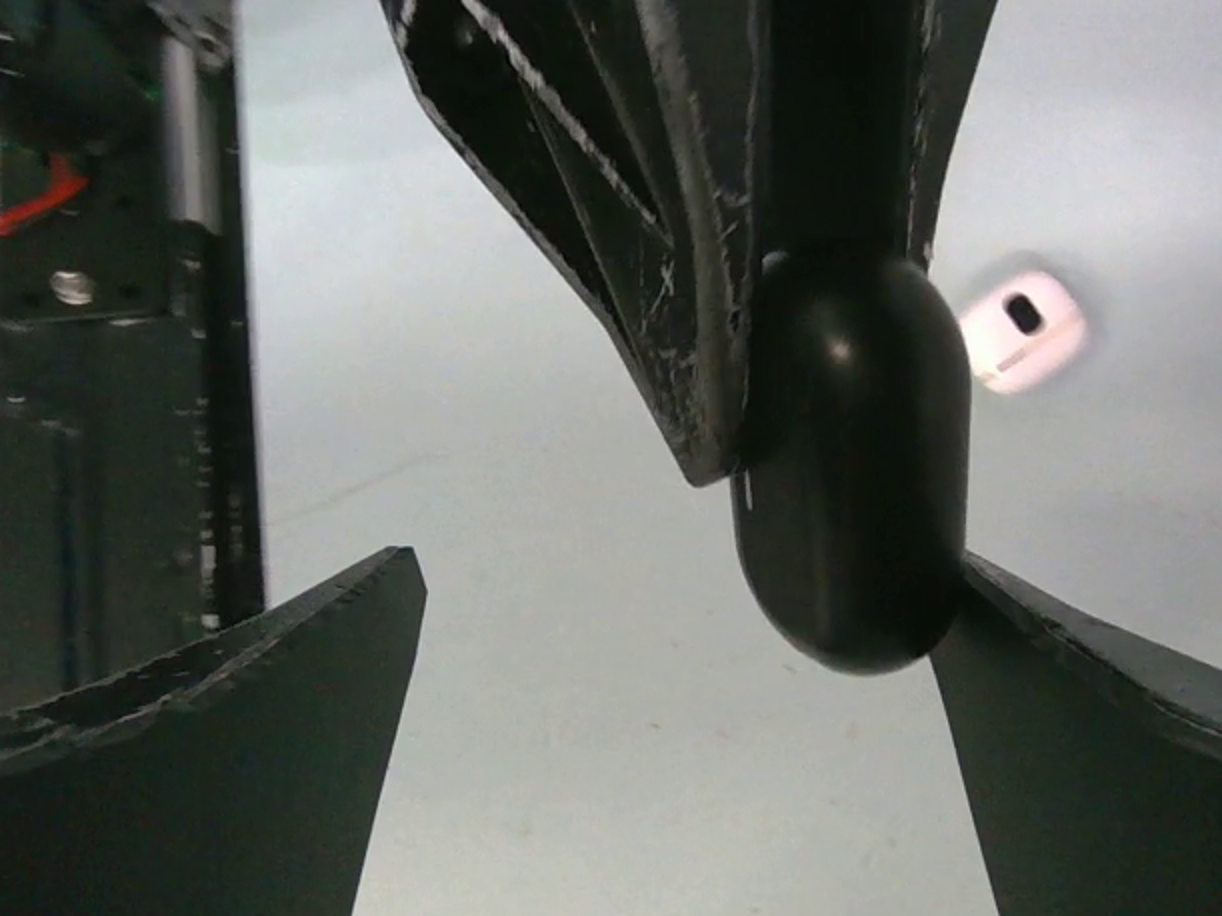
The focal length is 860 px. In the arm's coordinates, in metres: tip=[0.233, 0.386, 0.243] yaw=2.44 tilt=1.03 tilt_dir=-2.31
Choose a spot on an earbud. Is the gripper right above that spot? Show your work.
Earbud: pixel (851, 479)
Spot straight below the gripper: (643, 577)
Gap right in the image ≈ 0.022 m
Gap up in the image ≈ 0.009 m
Image right, in the arm's axes = (cos(yaw), sin(yaw)) = (cos(2.44), sin(2.44)) = (-0.764, 0.645)
Image up, in the arm's axes = (-sin(yaw), cos(yaw)) = (-0.645, -0.764)
Move = gap right × image right + gap up × image up = 0.022 × (-0.764, 0.645) + 0.009 × (-0.645, -0.764) = (-0.023, 0.007) m
Goal = tip + move = (0.233, 0.386) + (-0.023, 0.007) = (0.210, 0.393) m
Length of the move = √((-0.023)² + 0.007²) = 0.024 m
Lined up (within 0.02 m)? 0.024 ≥ 0.02, so no
